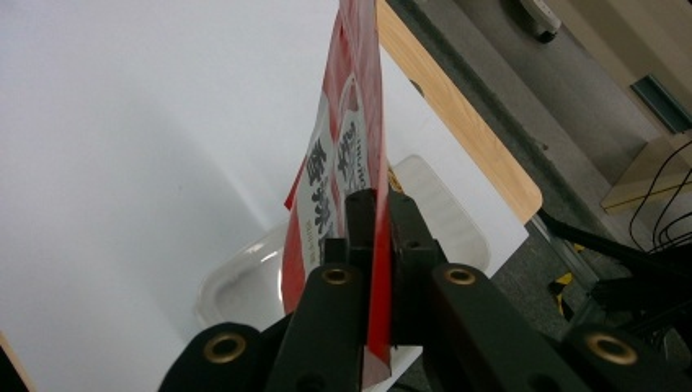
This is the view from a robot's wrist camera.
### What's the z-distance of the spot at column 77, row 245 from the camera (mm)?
I'd estimate 301 mm.

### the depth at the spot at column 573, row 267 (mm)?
It's 1269 mm away.

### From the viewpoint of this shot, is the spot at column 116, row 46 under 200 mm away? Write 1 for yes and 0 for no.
0

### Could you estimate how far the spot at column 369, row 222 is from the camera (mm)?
Approximately 90 mm.

